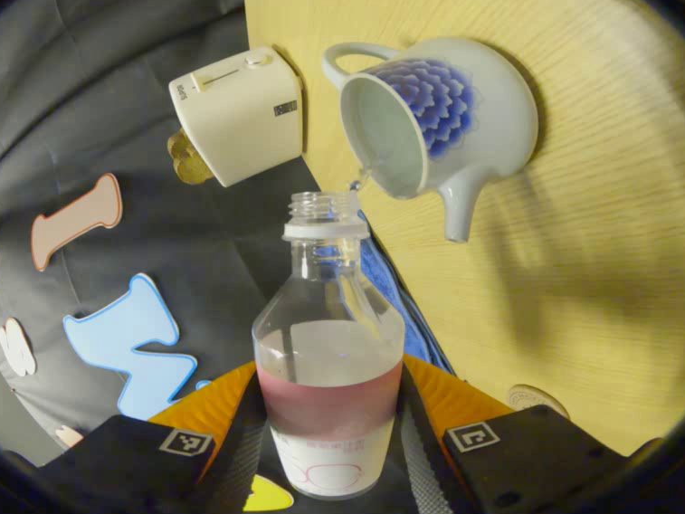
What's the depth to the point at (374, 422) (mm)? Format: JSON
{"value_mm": 109}
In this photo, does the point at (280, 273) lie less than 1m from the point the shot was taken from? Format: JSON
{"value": true}
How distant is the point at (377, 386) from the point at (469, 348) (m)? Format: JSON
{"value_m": 0.270}
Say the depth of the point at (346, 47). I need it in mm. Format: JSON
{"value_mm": 121}
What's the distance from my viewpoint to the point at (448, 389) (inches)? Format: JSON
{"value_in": 4.2}
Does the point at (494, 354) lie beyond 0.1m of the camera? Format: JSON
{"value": true}
